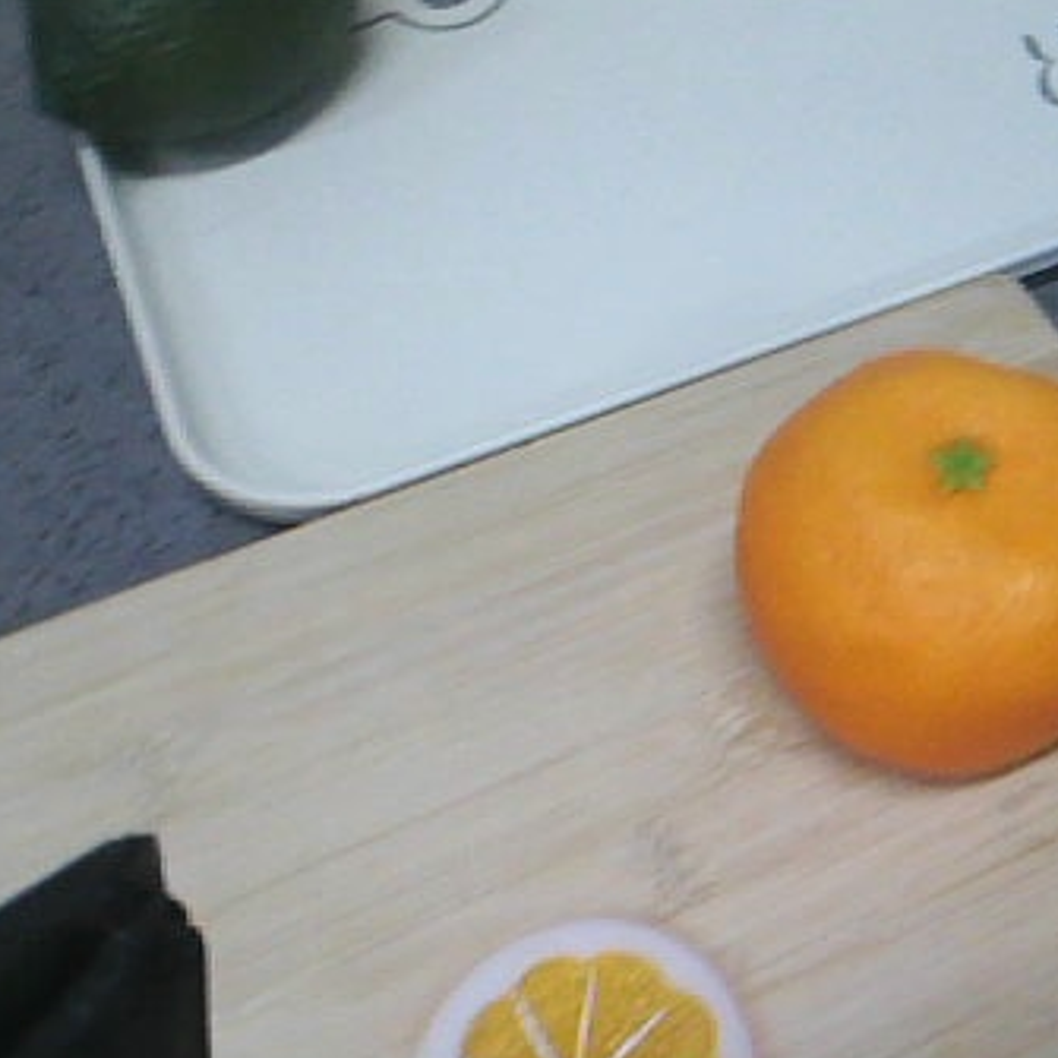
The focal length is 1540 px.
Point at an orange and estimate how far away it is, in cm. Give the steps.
Position in the image: (949, 541)
Endpoints: (893, 765), (994, 364)
Apparent span = √((994 − 893)² + (765 − 364)²) = 414 px
Physical span ≈ 7.1 cm
Distance = focal length × physical span / apparent span = 1540 × 7.1 / 414 = 26.4 cm
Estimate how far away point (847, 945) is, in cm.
26.7
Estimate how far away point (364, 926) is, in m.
0.269
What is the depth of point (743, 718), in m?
0.292
